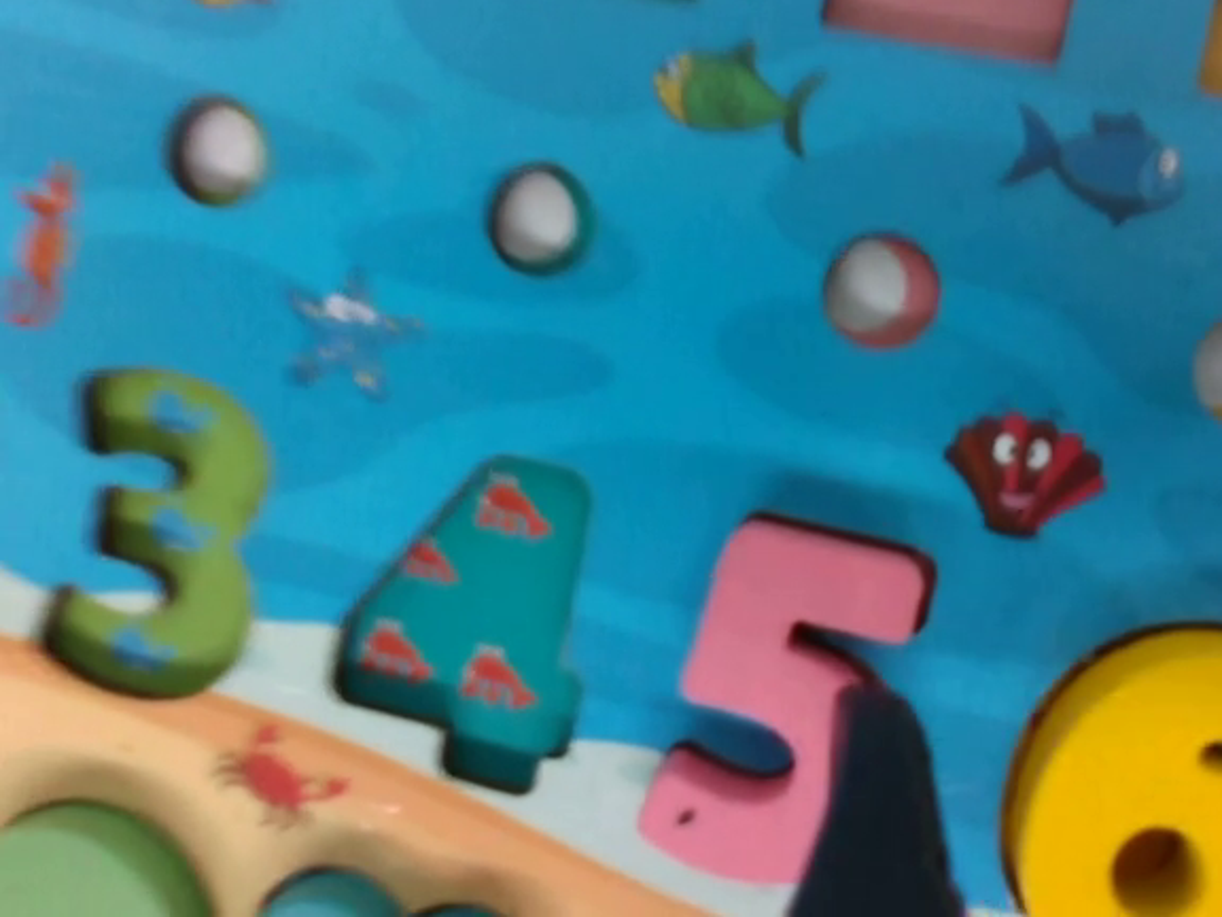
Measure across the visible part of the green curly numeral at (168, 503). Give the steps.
True span ~ 4.1 cm
Opposite edges: (137, 692), (190, 378)
Apparent span = sqrt((190 - 137)**2 + (692 - 378)**2) = 318 px
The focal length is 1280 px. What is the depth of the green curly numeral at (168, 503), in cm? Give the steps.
Distance from the camera = focal length * true span / apparent span = 1280 * 4.1 / 318 = 16.5 cm
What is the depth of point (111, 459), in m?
0.16
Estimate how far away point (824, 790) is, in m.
0.14
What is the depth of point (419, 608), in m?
0.16
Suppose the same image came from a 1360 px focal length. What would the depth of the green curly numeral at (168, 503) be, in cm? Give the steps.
Distance from the camera = focal length * true span / apparent span = 1360 * 4.1 / 318 = 17.5 cm
